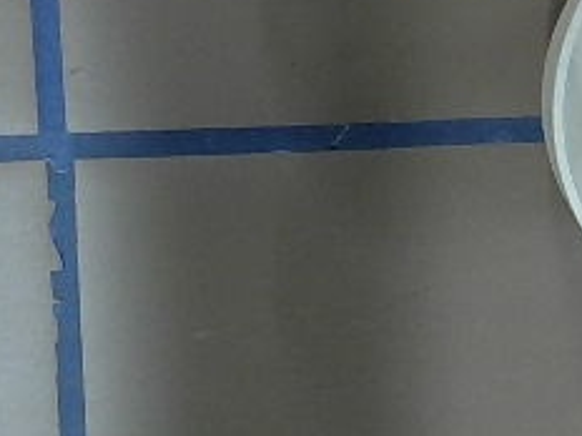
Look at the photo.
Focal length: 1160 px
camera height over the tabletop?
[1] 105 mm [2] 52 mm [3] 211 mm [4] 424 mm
4

